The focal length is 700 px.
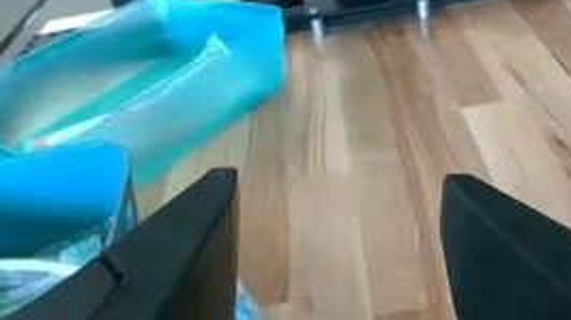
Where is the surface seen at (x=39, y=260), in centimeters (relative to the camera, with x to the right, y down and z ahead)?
(-13.9, 5.6, 39.8)

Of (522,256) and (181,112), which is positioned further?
(181,112)

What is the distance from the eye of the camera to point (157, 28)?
0.710 metres

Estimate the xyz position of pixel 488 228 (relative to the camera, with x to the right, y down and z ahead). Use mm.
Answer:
(25, 8, 88)

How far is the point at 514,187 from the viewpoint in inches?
17.28

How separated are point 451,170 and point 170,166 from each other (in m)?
0.212

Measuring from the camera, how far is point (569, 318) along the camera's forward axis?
70 mm

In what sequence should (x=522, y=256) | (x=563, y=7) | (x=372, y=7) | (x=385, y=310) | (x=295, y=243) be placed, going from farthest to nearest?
(x=372, y=7), (x=563, y=7), (x=295, y=243), (x=385, y=310), (x=522, y=256)

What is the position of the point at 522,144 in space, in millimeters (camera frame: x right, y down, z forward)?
(161, -11, 474)

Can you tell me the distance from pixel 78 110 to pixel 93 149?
0.255 meters

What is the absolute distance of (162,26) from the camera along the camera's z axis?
0.708 meters

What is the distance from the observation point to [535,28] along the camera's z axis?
61.2 cm

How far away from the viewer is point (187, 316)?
0.240ft

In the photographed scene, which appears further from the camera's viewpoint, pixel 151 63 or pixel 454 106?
pixel 151 63

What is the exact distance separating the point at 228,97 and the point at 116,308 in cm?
51.6

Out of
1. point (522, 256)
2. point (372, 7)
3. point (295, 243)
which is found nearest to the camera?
point (522, 256)

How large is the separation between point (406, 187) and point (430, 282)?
0.289 feet

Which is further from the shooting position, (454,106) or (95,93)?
(95,93)

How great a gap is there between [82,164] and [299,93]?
0.759 feet

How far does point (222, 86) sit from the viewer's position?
575 mm

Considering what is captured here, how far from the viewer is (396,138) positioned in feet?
1.683

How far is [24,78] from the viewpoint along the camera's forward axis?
62.3cm

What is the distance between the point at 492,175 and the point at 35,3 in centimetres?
404.4
